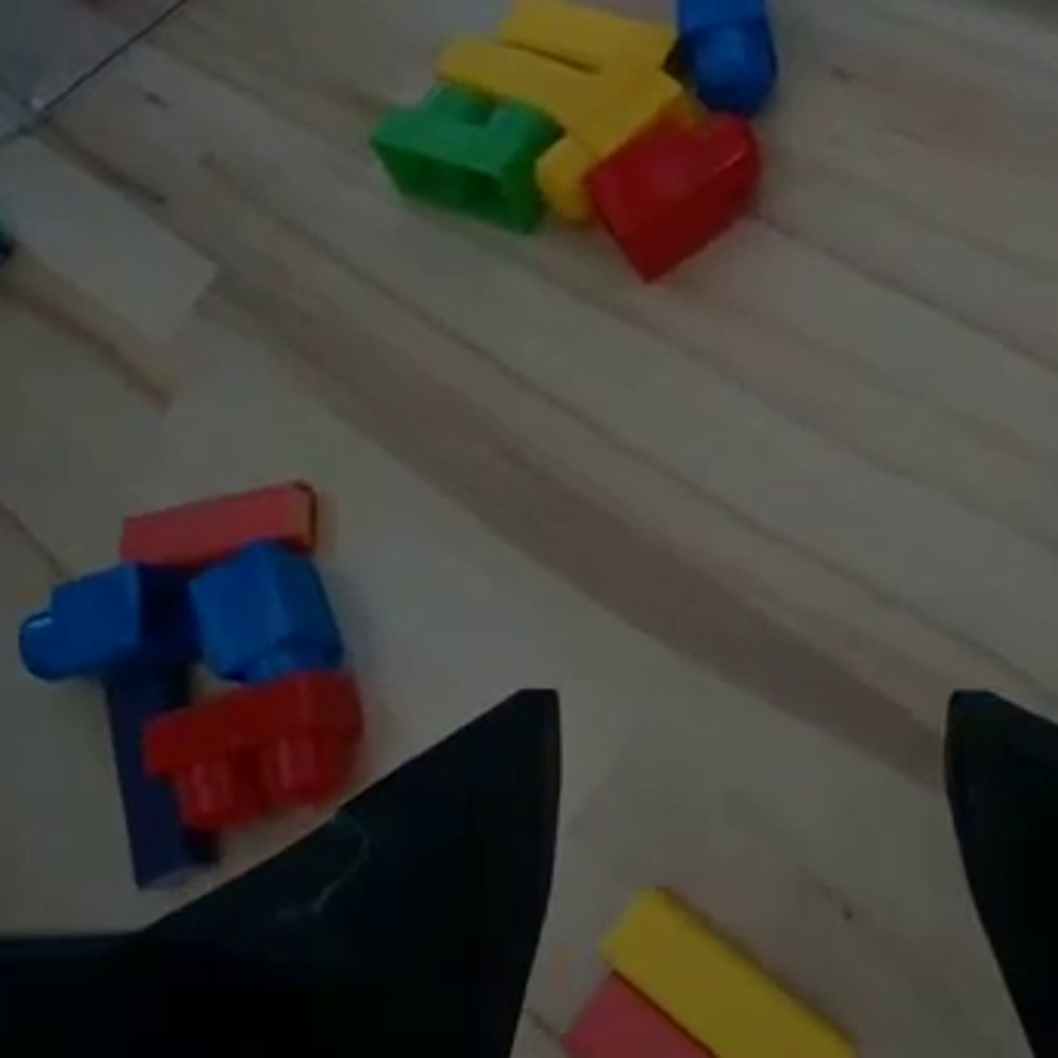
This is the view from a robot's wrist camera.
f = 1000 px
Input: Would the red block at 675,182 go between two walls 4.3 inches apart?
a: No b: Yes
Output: b
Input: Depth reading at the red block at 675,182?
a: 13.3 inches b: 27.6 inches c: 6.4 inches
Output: a
